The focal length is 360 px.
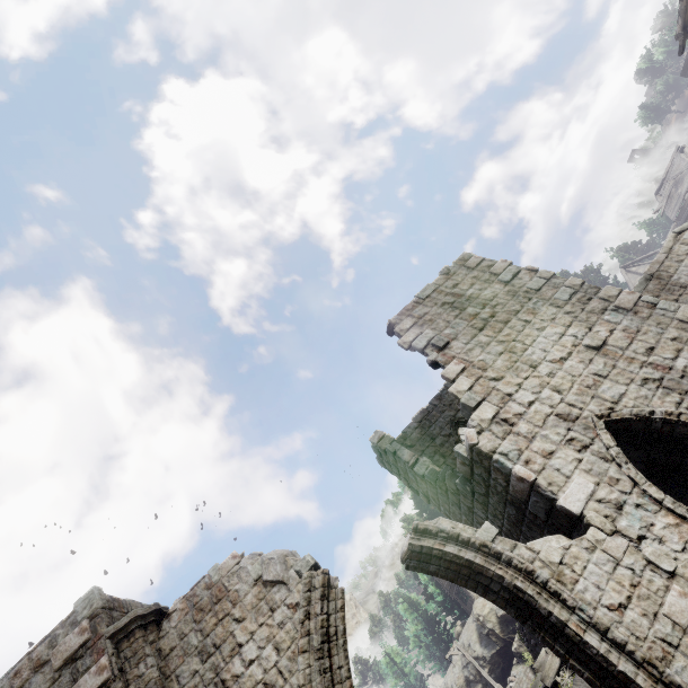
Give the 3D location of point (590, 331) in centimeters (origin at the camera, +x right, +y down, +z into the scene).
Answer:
(597, -31, 879)

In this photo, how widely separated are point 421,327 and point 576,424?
4.43 metres

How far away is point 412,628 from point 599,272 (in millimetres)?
62659

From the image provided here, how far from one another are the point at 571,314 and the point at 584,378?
2102 mm

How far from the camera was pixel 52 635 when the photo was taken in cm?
658

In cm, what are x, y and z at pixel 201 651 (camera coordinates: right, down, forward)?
(-245, 529, 620)

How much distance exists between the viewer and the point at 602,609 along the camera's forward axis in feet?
17.6

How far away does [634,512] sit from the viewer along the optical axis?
6040 millimetres

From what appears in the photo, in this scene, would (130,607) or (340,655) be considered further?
(130,607)

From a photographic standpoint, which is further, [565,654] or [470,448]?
[470,448]

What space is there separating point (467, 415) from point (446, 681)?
4961 centimetres

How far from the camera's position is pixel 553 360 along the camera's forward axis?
8475 millimetres

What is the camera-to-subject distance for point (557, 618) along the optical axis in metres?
5.30

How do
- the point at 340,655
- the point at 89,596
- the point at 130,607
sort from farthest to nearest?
the point at 130,607
the point at 89,596
the point at 340,655

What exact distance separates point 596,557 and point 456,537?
212 centimetres

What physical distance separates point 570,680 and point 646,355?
66.2 feet

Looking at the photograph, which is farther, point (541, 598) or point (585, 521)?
point (585, 521)

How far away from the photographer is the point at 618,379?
7.74 m

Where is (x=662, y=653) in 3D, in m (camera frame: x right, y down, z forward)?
(4.29, 4.17, 4.91)

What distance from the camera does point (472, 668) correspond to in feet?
109

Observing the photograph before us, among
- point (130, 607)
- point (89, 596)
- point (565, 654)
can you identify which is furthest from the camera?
point (130, 607)

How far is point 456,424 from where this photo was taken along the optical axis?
14.2 m

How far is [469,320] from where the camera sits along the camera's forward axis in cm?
1003
